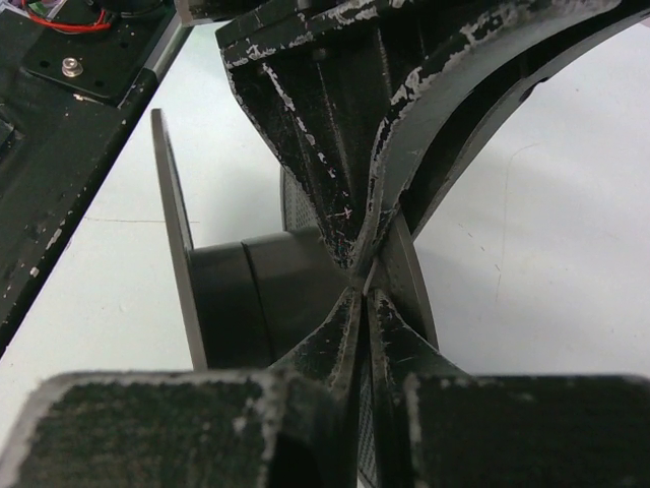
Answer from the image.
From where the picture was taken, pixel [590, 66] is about 447 millimetres away.
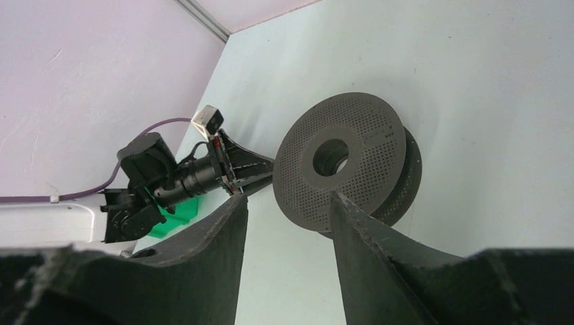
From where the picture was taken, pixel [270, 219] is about 503 millimetres away.
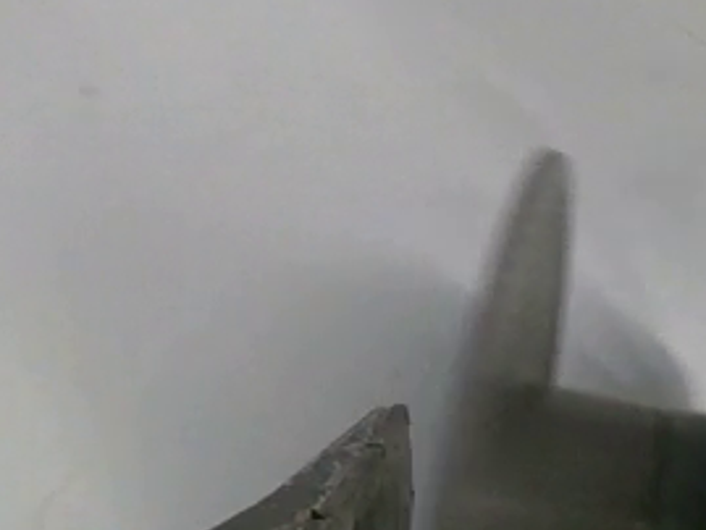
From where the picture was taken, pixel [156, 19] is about 485 millimetres away.
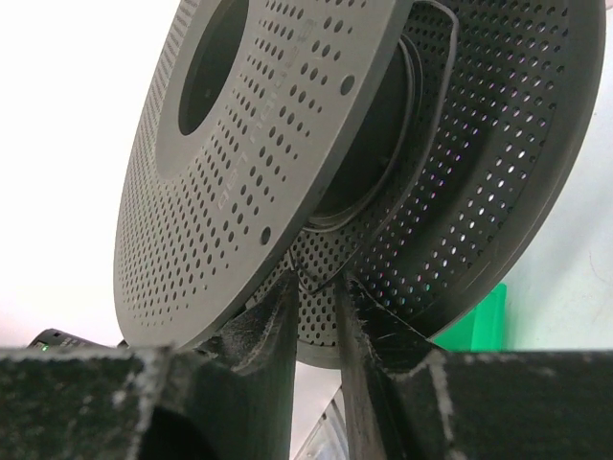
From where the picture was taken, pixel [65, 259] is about 594 millimetres away.
